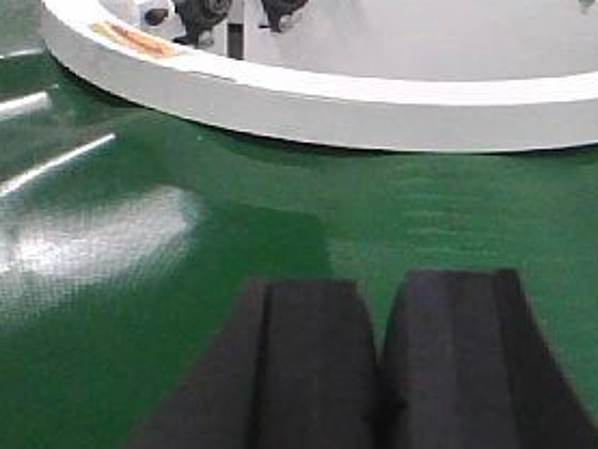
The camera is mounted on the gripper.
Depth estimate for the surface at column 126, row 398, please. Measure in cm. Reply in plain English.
The z-distance from the camera to the surface at column 126, row 398 is 40.7cm.
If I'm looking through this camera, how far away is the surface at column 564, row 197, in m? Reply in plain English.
The depth of the surface at column 564, row 197 is 0.567m.
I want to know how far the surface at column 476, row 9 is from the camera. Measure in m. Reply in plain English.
The depth of the surface at column 476, row 9 is 1.109m.
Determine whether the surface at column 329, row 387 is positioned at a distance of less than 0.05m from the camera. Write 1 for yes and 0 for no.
0
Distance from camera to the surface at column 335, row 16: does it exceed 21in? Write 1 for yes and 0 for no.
1
